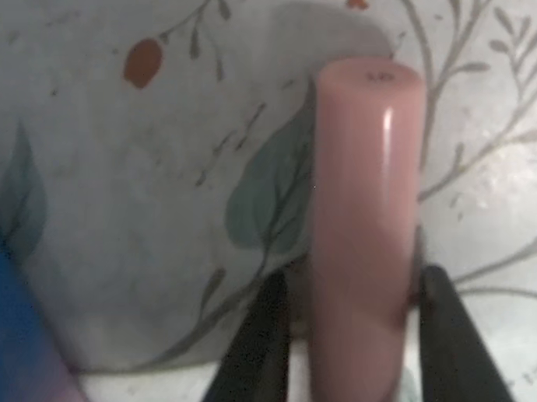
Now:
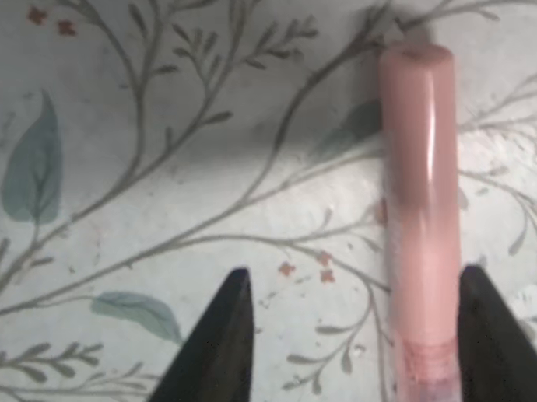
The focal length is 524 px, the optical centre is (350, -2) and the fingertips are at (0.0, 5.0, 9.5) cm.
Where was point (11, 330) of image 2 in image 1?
[204, 385]
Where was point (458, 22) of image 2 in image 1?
out of view
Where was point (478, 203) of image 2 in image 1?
out of view
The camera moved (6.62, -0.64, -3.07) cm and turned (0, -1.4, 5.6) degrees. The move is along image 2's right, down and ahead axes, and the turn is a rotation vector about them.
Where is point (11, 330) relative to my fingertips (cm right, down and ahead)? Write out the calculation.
Same point in image 1: (204, 385)
Lens distortion: small
With the camera's turn undone = (204, 385) rotated by (0, 1.4, -5.6) degrees = (256, 395)
Parallax in x = 256 − 11 = 245 px
Pixels from centre = 256 − 350 = -94 px
Depth = (focal length × move right − pixels from centre × move ahead) / parallax = (524 × 6.62 − (-94) × (-3.07)) / 245 = (3468.88 − 288.58) / 245 = 3180.3 / 245 = 13.0 cm
Right of the camera ≈ -8.5 cm
Down from the camera ≈ 7.7 cm
Offset = (right, down, depth) − fingertips = (-8.5, 7.7, 13.0) − (0.0, 5.0, 9.5) = (-8.5, 2.7, 3.5) cm
Would the fingertips close on that exact spot? no
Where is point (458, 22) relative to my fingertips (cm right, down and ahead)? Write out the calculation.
Same point in image 1: out of view, so can't triangulate
Depth by eye ≈ 12.1 cm
Right of the camera = (x − centre x) × depth / focal length = (458 − 350) × 12.1 / 524 = 2.5 cm
Down from the camera = (y − centre y) × depth / focal length = (22 − (-2)) × 12.1 / 524 = 0.6 cm
Offset = (right, down, depth) − fingertips = (2.5, 0.6, 12.1) − (0.0, 5.0, 9.5) = (2.5, -4.4, 2.6) cm
Would the fingertips close on that exact spot? no
